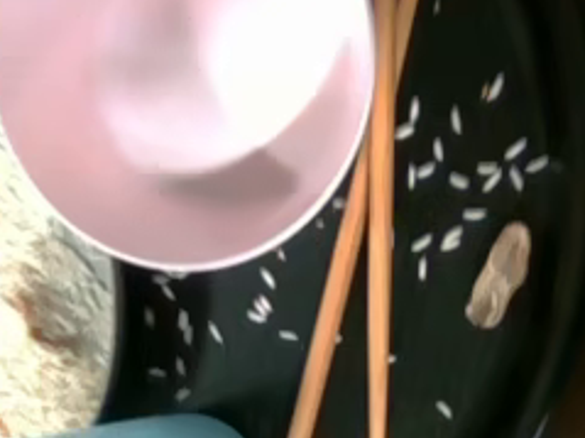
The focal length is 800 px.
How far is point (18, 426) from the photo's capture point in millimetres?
305

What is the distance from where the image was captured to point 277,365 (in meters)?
0.276

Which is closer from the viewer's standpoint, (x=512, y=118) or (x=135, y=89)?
(x=512, y=118)

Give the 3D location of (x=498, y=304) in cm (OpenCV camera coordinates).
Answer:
(6.5, 2.7, 24.7)

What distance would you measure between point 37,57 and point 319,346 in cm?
13.0

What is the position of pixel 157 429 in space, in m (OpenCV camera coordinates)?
(-0.043, 0.068, 0.252)

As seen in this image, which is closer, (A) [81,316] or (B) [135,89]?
(B) [135,89]

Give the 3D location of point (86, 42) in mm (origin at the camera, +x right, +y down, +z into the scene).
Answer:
(-67, -57, 270)

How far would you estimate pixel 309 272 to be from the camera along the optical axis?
0.892ft

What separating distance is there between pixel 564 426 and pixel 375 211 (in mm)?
90

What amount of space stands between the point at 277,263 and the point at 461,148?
0.073m

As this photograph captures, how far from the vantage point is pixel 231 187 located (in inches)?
10.75

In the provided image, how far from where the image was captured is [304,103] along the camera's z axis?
10.69 inches

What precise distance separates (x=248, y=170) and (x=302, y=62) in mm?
40

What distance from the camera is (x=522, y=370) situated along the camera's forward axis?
0.793 ft

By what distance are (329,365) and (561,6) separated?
0.134 metres

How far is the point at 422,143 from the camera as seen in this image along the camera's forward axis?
0.846ft

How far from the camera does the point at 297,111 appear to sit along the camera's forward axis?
0.894 ft

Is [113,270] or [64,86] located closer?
[64,86]

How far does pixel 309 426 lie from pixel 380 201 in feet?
0.268

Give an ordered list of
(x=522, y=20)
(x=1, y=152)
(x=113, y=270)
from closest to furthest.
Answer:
(x=522, y=20), (x=113, y=270), (x=1, y=152)

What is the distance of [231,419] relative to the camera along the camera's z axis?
28.3cm

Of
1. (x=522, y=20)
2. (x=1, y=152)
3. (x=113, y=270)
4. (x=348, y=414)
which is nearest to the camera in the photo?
(x=522, y=20)
